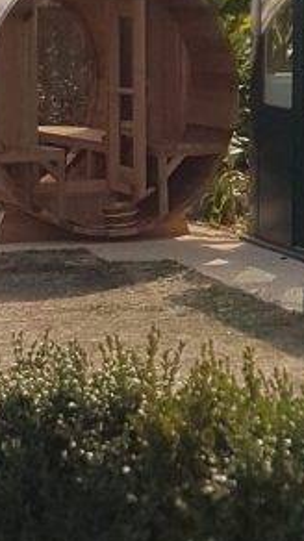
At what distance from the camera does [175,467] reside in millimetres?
5024

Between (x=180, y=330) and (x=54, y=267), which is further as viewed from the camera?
(x=54, y=267)

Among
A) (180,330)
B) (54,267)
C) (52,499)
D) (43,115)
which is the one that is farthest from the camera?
(43,115)

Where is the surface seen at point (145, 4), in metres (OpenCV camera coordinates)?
(-0.05, -2.10, 14.87)

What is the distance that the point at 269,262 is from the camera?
1341 centimetres

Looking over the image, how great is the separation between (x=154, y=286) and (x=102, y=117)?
3.90 meters

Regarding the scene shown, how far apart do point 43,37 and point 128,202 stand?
17.8ft

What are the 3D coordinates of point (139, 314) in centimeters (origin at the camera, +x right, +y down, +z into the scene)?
(-7, 26, 1138)

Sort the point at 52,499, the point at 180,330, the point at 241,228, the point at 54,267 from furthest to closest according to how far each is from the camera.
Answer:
the point at 241,228 > the point at 54,267 > the point at 180,330 > the point at 52,499

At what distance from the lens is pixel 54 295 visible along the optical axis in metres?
12.1

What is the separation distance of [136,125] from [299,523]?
10.4 meters

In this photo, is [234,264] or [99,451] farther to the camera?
[234,264]

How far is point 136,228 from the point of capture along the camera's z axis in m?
14.5

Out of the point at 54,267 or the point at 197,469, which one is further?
the point at 54,267

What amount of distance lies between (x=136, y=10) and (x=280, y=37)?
142 cm

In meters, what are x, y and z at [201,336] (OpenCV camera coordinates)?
(0.27, 0.37, 10.61)

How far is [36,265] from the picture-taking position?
13197 millimetres

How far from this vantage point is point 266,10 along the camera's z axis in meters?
14.4

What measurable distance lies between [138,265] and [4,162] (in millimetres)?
1415

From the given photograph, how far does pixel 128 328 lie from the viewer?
35.6 ft

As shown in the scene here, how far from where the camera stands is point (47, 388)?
529 cm

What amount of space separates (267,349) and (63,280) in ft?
9.15

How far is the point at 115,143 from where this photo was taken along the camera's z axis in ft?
50.0
